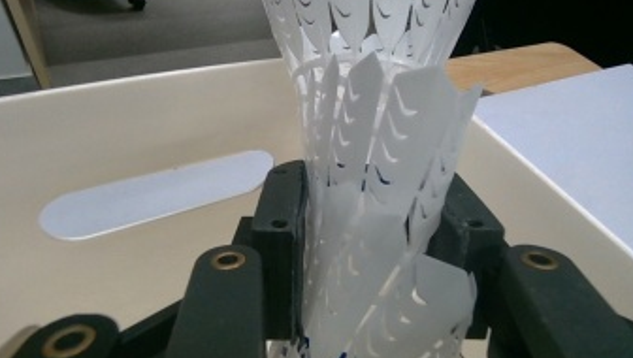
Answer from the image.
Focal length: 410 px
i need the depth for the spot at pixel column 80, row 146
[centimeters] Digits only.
12.1
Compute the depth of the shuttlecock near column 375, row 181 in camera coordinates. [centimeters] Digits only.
8.0
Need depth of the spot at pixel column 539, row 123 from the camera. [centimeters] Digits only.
41.2
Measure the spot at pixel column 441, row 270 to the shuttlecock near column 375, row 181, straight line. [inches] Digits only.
0.8
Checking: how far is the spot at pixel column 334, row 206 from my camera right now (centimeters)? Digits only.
8.3
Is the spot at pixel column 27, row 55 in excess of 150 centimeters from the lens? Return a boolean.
False
